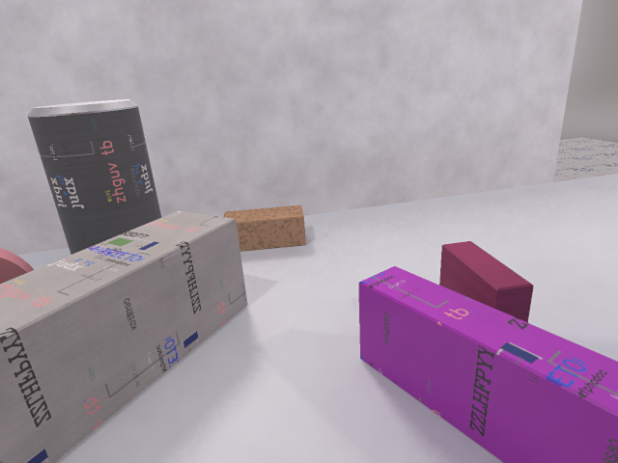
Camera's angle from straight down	69 degrees
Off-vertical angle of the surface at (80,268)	90 degrees
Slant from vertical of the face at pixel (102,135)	0 degrees
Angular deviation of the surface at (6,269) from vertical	0 degrees
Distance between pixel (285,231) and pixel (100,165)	0.138 m
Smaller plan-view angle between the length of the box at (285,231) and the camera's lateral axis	5 degrees
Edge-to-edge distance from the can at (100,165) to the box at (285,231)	0.043 m
